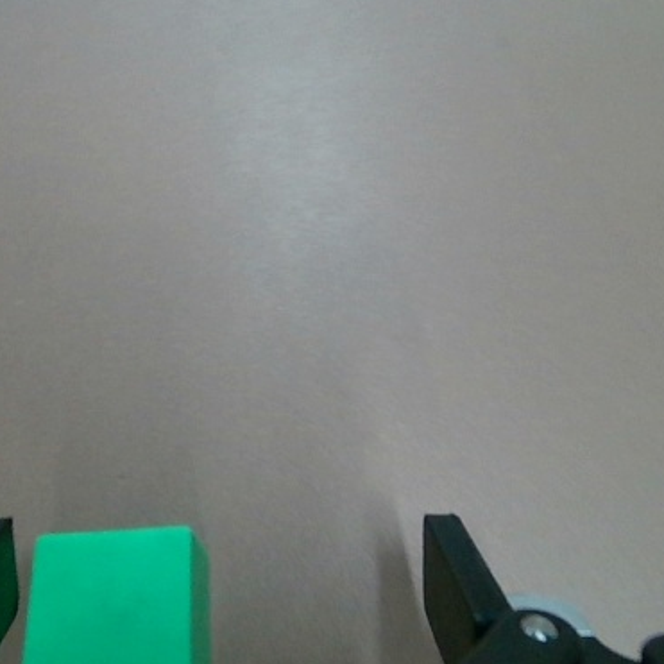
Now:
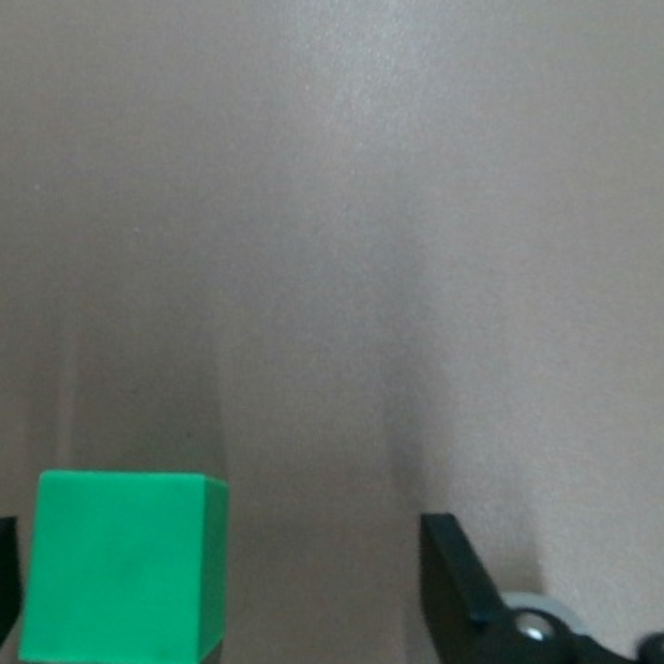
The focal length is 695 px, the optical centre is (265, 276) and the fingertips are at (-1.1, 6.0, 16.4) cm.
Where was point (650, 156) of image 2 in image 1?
[548, 235]
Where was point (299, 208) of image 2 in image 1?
[259, 302]
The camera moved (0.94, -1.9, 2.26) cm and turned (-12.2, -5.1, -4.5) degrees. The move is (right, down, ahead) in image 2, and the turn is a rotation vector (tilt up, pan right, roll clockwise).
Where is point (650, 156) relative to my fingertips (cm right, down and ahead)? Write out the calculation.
In image 1: (548, 235)
Lens distortion: small
Without the rotation = (548, 235) rotated by (12.2, 5.1, 4.5) degrees = (643, 104)
Parallax in y = 104 - 156 = -52 px
Pixels from centre = 104 - 276 = -172 px
Depth = (focal length * move down - pixels from centre * move ahead) / parallax = (695 * (-1.9) - (-172) * 2.26) / (-52) = (-1320.5 - (-388.72)) / (-52) = -931.78 / (-52) = 17.9 cm
Right of the camera = (x - centre x) * depth / focal length = (650 - 265) * 17.9 / 695 = 9.9 cm
Down from the camera = (y - centre y) * depth / focal length = (156 - 276) * 17.9 / 695 = -3.1 cm
Offset = (right, down, depth) - fingertips = (9.9, -3.1, 17.9) - (-1.1, 6.0, 16.4) = (11.0, -9.1, 1.5) cm
Would closing now pinch that exact spot? no
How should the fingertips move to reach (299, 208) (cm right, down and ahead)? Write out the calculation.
In image 1: (259, 302)
Lens distortion: small
Without the rotation = (259, 302) rotated by (12.2, 5.1, 4.5) degrees = (325, 155)
Parallax in y = 155 - 208 = -53 px
Pixels from centre = 155 - 276 = -121 px
Depth = (focal length * move down - pixels from centre * move ahead) / parallax = (695 * (-1.9) - (-121) * 2.26) / (-53) = (-1320.5 - (-273.46)) / (-53) = -1047.04 / (-53) = 19.8 cm
Right of the camera = (x - centre x) * depth / focal length = (299 - 265) * 19.8 / 695 = 1.0 cm
Down from the camera = (y - centre y) * depth / focal length = (208 - 276) * 19.8 / 695 = -1.9 cm
Offset = (right, down, depth) - fingertips = (1.0, -1.9, 19.8) - (-1.1, 6.0, 16.4) = (2.1, -7.9, 3.4) cm
Would closing now pinch that exact spot? no
